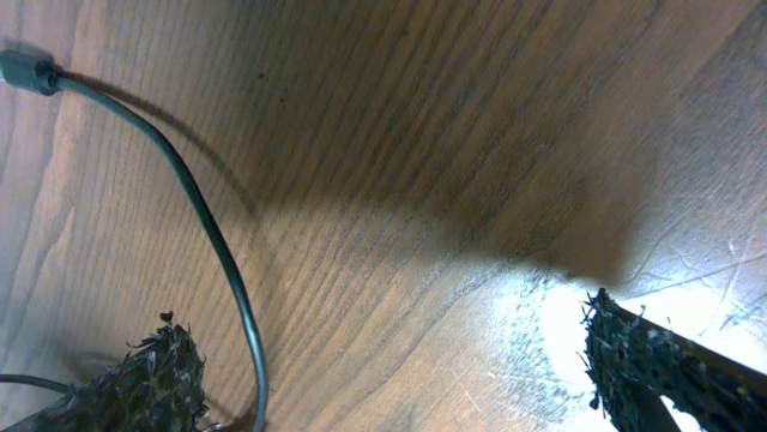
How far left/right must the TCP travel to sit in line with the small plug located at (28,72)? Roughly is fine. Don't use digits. left by fifteen centimetres
